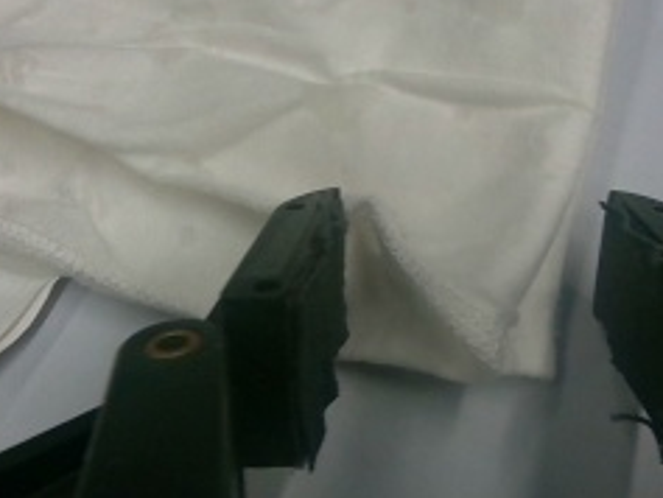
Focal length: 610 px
<question>What's the range from the camera to the surface at 186,242?
A) 11.1 cm
B) 39.0 cm
C) 73.2 cm
D) 20.8 cm</question>
<answer>A) 11.1 cm</answer>
<question>depth from camera for the surface at 174,272
A) 10.7 cm
B) 15.2 cm</question>
<answer>A) 10.7 cm</answer>
<question>Depth reading at the surface at 600,54?
A) 10.4 cm
B) 15.7 cm</question>
<answer>A) 10.4 cm</answer>
<question>Is the surface at 342,314 less than 6 cm away from where the picture was taken?
A) Yes
B) No</question>
<answer>B) No</answer>
<question>I want to know how far the surface at 560,353 is from the camera.
A) 10.0 cm
B) 14.0 cm</question>
<answer>A) 10.0 cm</answer>
<question>please estimate depth for the surface at 429,415
A) 16.1 cm
B) 26.0 cm
C) 10.0 cm</question>
<answer>C) 10.0 cm</answer>
<question>How far away from the viewer does the surface at 376,130 sit?
A) 7.3 cm
B) 11.0 cm</question>
<answer>B) 11.0 cm</answer>
